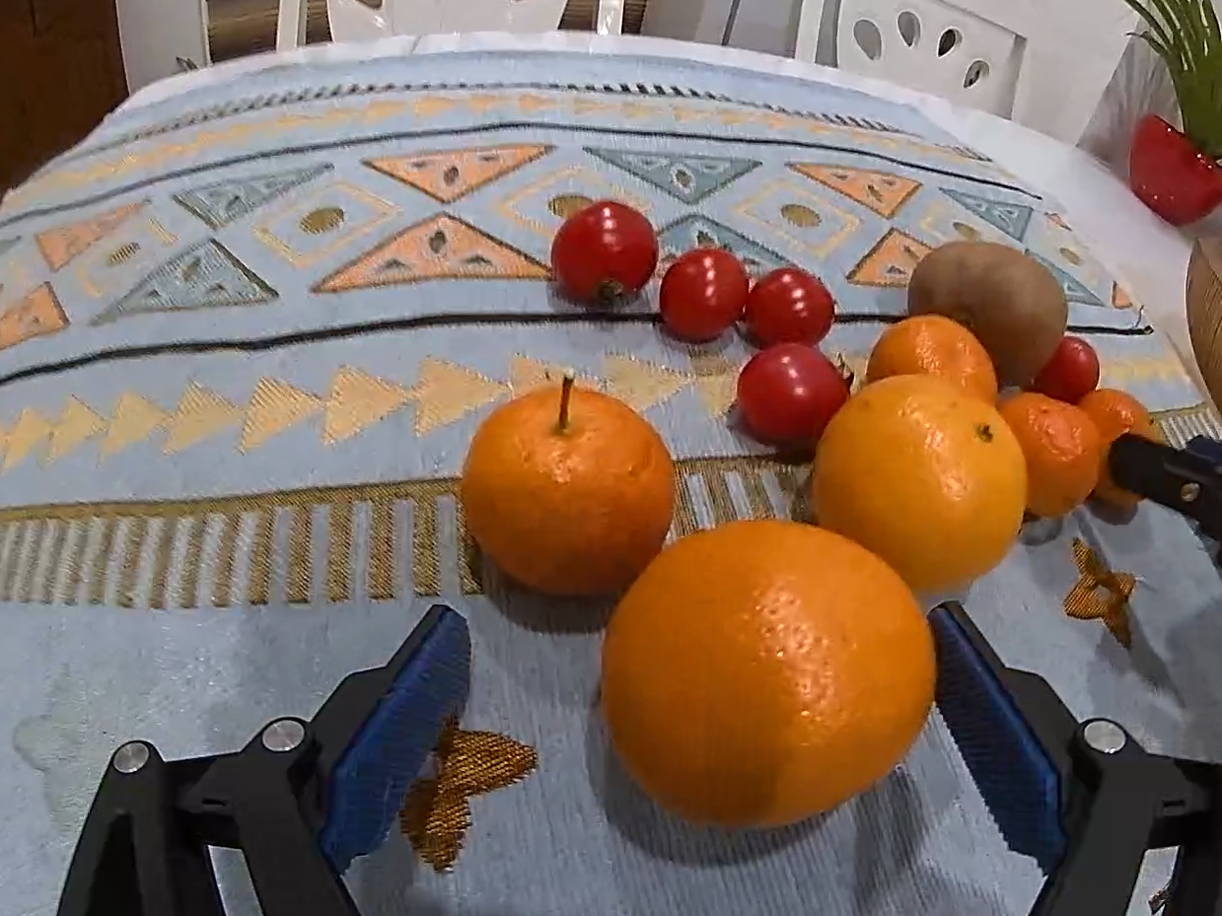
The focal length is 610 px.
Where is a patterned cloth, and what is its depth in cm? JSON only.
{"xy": [199, 387], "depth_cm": 13.8}
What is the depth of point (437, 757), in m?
0.103
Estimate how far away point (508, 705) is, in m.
0.114
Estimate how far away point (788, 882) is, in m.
0.101
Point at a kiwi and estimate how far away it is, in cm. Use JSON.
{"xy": [994, 289], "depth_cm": 18.8}
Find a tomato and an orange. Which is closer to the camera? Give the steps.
Tomato: pixel (605, 249), depth ≈ 17.5 cm
Orange: pixel (769, 668), depth ≈ 7.8 cm
Comparison: 7.8 < 17.5
Closer: orange
